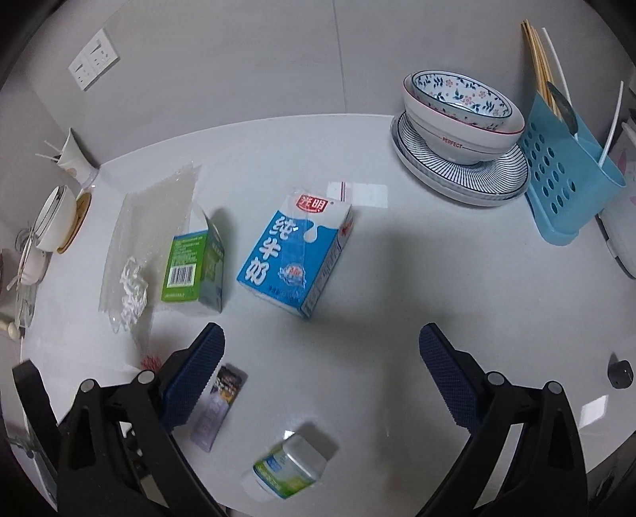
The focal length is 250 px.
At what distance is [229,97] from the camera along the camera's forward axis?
12.84 inches

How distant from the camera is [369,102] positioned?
1.039ft

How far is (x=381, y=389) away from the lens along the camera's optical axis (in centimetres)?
18.7

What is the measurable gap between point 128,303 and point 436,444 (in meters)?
0.37

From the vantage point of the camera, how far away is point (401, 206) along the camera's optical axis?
0.26m

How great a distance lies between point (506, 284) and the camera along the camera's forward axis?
20.5 centimetres

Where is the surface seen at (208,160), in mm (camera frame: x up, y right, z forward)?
(162, -188, 347)

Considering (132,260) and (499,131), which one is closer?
(499,131)

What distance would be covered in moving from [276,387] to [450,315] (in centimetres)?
17.4

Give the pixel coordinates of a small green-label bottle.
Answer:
(288, 469)

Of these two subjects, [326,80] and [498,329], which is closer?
[498,329]

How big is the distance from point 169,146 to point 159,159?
3.8 centimetres

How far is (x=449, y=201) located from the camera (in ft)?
0.84

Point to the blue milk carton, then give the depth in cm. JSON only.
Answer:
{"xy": [296, 255], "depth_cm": 20.5}

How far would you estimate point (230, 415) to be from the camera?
0.622 feet

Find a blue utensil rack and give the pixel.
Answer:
[565, 175]

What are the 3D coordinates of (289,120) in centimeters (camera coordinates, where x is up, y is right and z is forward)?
(22.9, -5.6, 35.7)

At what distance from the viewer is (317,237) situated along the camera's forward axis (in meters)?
0.21

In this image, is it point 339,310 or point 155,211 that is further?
point 155,211

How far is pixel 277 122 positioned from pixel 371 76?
0.17 m
